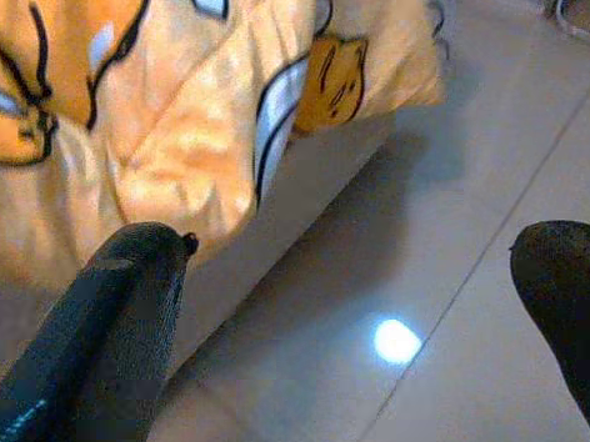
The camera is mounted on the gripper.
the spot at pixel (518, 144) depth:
94.2 centimeters.
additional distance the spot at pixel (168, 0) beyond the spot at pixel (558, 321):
27.6 centimeters.
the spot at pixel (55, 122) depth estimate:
31.3 centimeters.
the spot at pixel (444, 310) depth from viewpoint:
79.2 centimeters.
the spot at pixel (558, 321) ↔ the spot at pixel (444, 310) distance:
73.8 centimeters.
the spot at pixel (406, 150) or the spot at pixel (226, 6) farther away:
The spot at pixel (406, 150).
